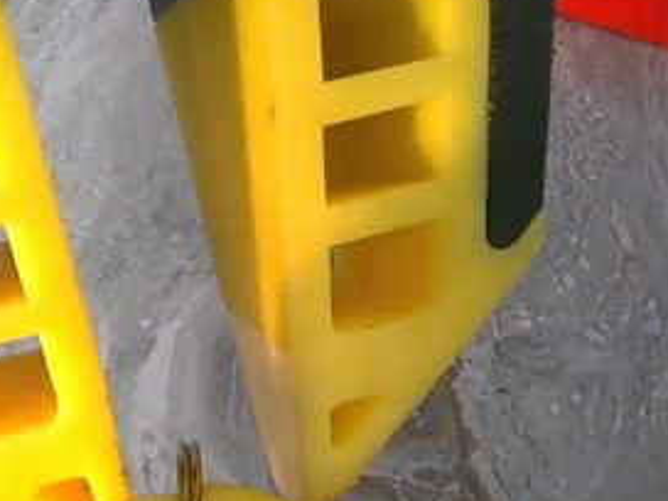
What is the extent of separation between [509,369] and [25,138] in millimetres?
193

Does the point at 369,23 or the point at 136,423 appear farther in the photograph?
the point at 136,423

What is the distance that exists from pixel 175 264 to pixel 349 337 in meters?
0.15

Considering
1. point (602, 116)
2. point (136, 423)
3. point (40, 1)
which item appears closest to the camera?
point (136, 423)

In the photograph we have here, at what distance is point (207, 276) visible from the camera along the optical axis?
0.24 m

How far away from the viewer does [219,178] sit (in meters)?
0.10

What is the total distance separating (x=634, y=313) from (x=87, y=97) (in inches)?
6.12

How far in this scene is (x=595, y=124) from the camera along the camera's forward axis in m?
0.29

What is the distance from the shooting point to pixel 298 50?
0.256 feet

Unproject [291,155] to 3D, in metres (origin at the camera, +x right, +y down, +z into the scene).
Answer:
(-0.004, -0.008, 0.081)

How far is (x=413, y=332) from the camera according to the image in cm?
9.6

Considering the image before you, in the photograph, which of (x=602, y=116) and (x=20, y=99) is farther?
(x=602, y=116)

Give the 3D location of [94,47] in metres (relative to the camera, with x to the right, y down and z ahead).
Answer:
(-0.067, -0.056, 0.259)

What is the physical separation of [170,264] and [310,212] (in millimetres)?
158

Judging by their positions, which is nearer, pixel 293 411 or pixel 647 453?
pixel 293 411

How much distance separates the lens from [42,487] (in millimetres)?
88

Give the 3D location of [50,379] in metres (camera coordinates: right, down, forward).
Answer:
(-0.027, 0.012, 0.089)

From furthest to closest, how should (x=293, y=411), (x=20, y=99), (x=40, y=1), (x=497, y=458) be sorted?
1. (x=40, y=1)
2. (x=497, y=458)
3. (x=293, y=411)
4. (x=20, y=99)

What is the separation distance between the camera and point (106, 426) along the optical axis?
0.09 meters

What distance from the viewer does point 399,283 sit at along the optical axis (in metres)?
0.10

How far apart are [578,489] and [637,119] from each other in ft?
0.38

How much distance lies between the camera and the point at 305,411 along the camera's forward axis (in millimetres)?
95
